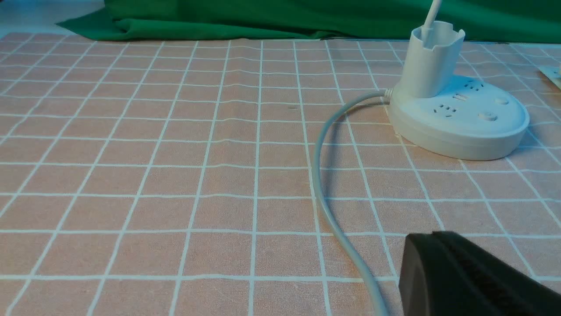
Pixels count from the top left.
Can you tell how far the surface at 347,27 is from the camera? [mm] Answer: Maybe 621 millimetres.
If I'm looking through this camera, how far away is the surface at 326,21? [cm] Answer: Somewhere near 61.7 centimetres.
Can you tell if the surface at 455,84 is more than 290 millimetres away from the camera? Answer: yes
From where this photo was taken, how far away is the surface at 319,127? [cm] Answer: Close to 42.0 centimetres.
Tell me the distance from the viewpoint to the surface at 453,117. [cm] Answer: 37.8 centimetres.
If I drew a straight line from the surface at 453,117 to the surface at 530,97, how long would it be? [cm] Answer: The distance is about 18.4 centimetres.
